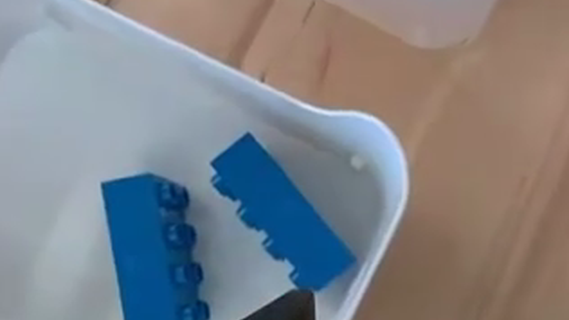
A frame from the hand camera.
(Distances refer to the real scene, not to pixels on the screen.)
> If I drew a straight line from the spot at pixel column 188, row 74 to the spot at pixel column 202, row 92, how long would it be? Round it.
1 centimetre
> Depth of the spot at pixel column 188, row 74 from the viewer?
[A] 16 centimetres [B] 26 centimetres
B
> How far are the spot at pixel column 18, row 9 and the spot at pixel column 148, row 227 from each other?
[A] 22 centimetres [B] 43 centimetres [C] 11 centimetres [D] 6 centimetres
C
> Please verify whether the lens is less than 50 centimetres from the spot at pixel column 148, row 227.
[A] No [B] Yes
B
